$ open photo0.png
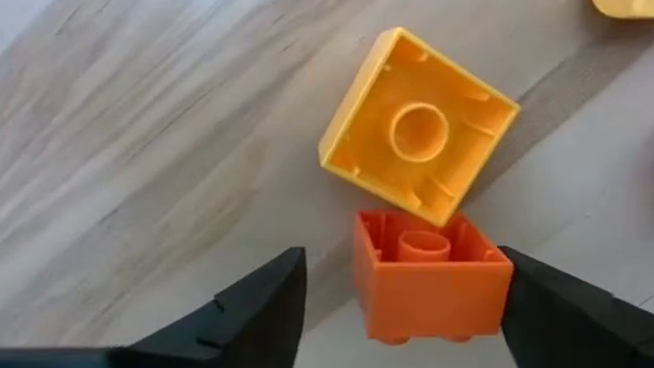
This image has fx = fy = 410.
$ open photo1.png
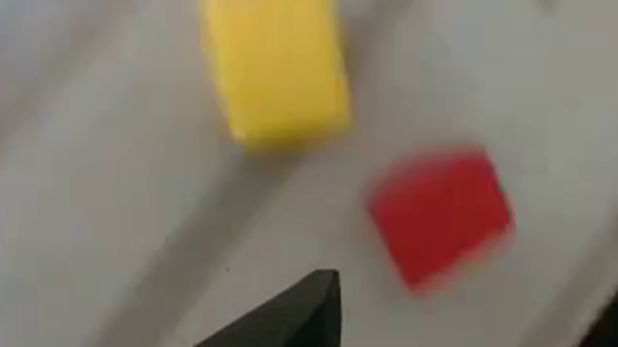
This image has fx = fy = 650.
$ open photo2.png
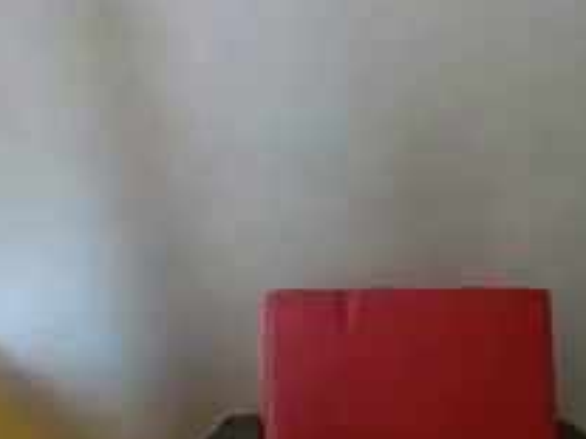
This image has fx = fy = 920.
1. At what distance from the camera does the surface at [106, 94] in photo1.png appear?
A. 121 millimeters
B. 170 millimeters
B
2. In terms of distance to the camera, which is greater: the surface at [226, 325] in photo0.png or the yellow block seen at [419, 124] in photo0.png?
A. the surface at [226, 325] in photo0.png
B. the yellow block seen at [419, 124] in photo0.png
B
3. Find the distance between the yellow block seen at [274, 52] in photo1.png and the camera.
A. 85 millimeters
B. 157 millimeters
B
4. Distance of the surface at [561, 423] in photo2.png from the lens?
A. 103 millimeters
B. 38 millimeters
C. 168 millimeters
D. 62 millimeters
A
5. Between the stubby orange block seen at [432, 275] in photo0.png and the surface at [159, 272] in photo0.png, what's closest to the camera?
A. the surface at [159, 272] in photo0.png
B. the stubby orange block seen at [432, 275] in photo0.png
B
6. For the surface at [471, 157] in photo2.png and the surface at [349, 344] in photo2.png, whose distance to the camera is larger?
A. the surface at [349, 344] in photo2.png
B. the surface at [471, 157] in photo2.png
B
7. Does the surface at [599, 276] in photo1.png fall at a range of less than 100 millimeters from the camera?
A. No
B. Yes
A
